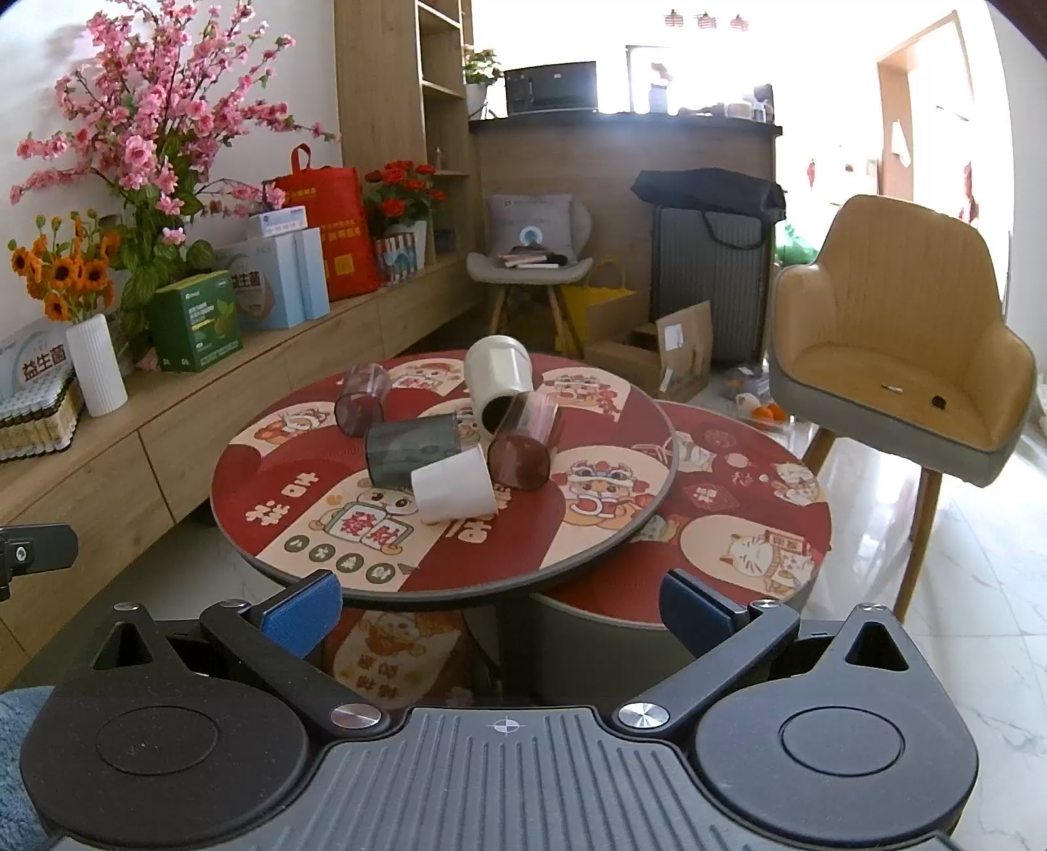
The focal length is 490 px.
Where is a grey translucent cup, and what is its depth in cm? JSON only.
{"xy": [409, 449], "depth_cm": 44.9}
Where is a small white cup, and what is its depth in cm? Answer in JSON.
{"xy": [455, 483], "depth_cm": 40.2}
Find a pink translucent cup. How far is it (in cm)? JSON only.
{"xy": [527, 446], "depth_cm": 44.3}
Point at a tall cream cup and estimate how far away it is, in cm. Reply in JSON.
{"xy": [501, 380], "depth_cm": 53.0}
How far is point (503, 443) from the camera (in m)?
0.45
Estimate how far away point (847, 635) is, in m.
0.07
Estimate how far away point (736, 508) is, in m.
0.51
